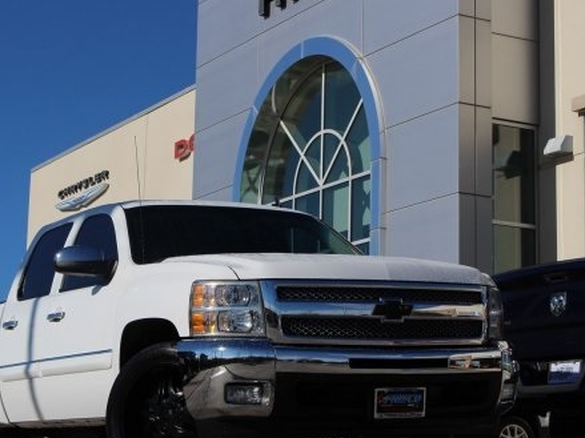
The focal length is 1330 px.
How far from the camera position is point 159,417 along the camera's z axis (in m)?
7.52

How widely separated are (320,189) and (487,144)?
4.93m

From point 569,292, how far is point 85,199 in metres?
28.4

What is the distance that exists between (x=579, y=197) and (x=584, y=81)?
1751mm

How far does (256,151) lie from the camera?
25832 mm

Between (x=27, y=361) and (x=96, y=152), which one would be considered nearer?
(x=27, y=361)

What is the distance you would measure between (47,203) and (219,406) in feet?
113

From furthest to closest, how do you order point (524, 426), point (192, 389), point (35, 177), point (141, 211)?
1. point (35, 177)
2. point (524, 426)
3. point (141, 211)
4. point (192, 389)

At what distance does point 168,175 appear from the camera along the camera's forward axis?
32.4 m

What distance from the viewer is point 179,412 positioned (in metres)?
7.38

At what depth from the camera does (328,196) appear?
24.0 meters

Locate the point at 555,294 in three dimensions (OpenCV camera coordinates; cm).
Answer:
(194, 56, 984)

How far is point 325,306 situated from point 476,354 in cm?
101

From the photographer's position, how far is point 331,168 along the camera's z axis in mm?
24090

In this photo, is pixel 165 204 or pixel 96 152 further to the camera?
pixel 96 152

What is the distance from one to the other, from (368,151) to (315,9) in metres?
3.02

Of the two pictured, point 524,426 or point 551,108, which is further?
point 551,108

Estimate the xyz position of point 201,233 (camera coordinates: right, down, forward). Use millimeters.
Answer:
(-596, 96, 8698)

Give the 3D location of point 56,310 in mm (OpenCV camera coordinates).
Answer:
(-1592, 621, 8906)

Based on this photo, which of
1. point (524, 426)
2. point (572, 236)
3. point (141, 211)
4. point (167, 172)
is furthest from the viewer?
point (167, 172)

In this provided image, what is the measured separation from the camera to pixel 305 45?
946 inches

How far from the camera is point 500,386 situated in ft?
25.6

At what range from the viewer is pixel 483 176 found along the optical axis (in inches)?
784
